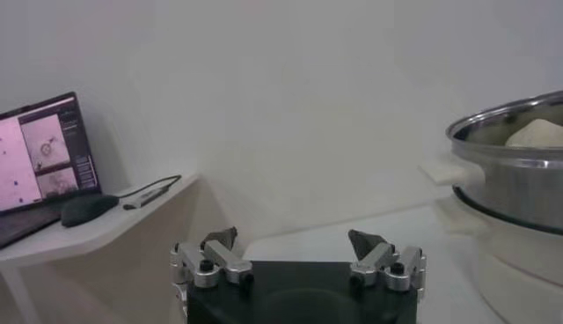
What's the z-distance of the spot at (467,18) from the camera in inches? approximately 22 inches
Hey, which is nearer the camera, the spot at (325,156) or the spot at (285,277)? the spot at (285,277)
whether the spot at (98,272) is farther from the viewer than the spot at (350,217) yes
